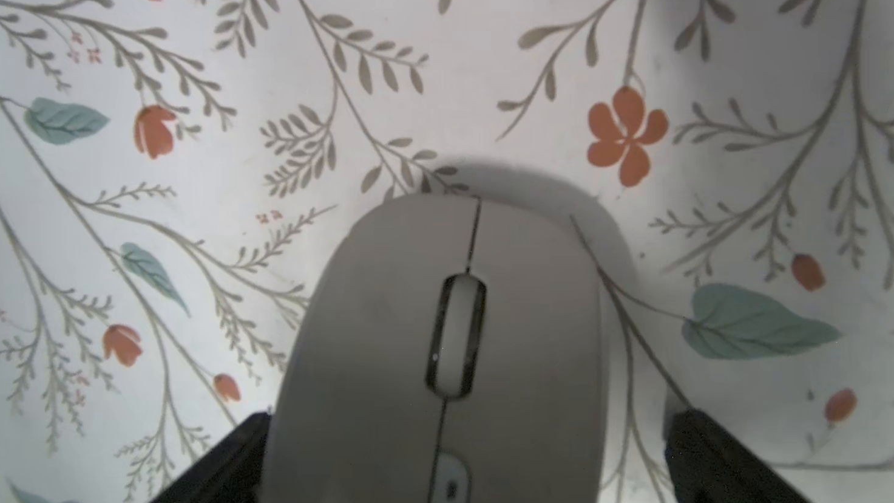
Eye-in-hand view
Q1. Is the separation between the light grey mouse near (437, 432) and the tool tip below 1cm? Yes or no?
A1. no

